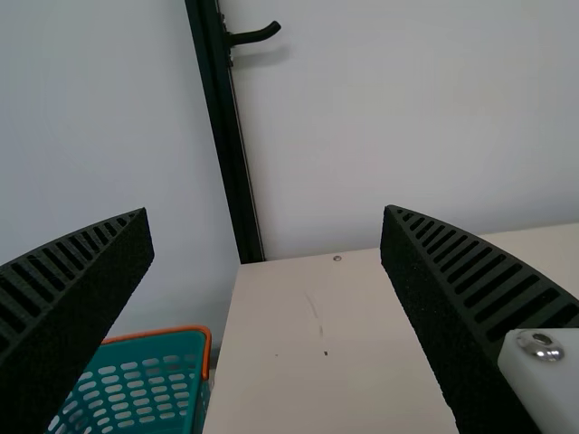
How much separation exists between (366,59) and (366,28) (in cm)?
4.2

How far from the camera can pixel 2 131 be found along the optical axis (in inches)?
22.22

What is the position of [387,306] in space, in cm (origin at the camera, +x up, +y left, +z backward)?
(-12.7, -13.2, -47.2)

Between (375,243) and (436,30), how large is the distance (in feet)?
1.19

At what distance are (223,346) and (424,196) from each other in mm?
420

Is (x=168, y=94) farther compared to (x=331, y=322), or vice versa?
(x=168, y=94)

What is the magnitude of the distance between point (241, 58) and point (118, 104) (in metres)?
0.21

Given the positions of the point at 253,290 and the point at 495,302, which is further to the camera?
the point at 253,290

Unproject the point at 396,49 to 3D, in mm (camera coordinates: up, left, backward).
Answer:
(245, -162, -531)

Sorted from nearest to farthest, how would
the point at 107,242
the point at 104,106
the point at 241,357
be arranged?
the point at 107,242 → the point at 241,357 → the point at 104,106

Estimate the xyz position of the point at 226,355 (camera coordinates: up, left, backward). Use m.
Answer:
(-0.175, 0.076, -0.426)

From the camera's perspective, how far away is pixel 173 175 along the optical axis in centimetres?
60.3

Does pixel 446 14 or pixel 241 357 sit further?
pixel 446 14

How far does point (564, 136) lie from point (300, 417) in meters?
0.61

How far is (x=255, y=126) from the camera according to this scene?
1.880ft

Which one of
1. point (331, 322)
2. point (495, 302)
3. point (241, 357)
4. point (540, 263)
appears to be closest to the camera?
point (495, 302)

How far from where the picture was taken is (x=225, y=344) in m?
0.44

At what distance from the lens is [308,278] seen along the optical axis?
1.821ft

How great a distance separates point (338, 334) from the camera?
1.426 feet

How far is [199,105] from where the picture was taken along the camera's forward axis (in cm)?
55.8

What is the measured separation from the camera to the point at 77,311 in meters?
0.09

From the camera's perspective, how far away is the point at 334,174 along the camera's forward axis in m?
0.61

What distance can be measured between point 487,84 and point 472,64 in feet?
0.14
